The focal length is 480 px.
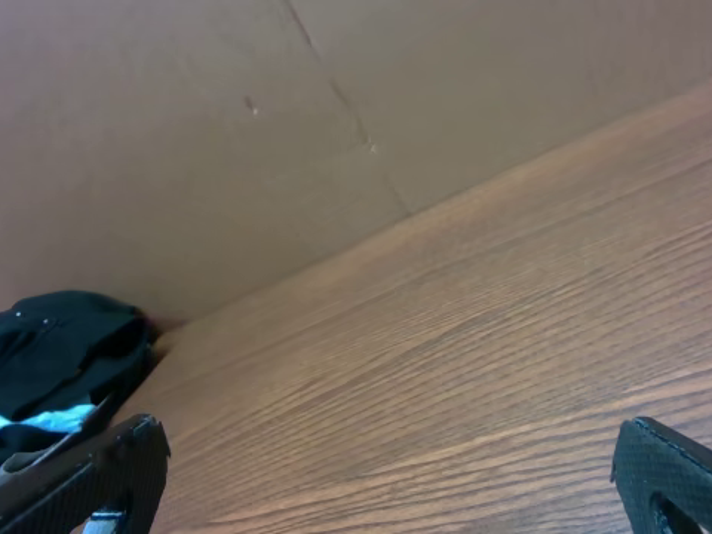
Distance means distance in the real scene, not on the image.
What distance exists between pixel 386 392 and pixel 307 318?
0.654 feet

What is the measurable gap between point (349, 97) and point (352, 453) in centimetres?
39.4

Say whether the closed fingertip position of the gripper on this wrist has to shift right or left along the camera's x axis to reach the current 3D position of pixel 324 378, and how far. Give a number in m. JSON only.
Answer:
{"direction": "left", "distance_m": 0.035}

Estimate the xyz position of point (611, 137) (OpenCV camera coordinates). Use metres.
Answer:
(0.286, -0.145, 0.515)

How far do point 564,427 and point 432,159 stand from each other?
0.389m

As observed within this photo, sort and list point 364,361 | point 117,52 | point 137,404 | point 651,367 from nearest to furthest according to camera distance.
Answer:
point 651,367 < point 364,361 < point 117,52 < point 137,404

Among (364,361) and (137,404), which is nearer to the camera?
(364,361)

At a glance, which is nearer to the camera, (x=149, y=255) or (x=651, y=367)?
(x=651, y=367)

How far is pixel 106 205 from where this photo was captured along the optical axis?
26.44 inches

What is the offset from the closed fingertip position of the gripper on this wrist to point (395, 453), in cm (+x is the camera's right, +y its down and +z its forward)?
(2.1, 9.5, 23.8)

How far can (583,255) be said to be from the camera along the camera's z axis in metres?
0.386

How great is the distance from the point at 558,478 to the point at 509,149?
1.370 feet

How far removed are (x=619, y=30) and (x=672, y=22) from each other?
55 mm

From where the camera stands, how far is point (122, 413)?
636mm

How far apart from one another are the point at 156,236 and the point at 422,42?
1.437ft

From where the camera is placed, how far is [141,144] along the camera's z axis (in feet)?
2.031

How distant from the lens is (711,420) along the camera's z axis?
23.1 cm

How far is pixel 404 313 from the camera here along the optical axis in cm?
46.3

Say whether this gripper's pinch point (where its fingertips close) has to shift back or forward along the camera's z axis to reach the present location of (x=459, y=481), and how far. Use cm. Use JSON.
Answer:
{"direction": "forward", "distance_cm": 19.2}

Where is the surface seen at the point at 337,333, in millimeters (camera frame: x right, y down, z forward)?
(-18, 68, 503)

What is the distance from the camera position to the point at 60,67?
0.578 m

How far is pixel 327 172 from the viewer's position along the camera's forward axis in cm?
61.4

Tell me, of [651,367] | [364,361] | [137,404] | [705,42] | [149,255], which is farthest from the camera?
[149,255]

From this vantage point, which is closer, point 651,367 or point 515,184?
point 651,367

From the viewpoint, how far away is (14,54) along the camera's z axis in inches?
22.67

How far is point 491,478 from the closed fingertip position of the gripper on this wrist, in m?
0.215

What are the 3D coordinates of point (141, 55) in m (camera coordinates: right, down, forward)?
(-0.243, -0.241, 0.562)
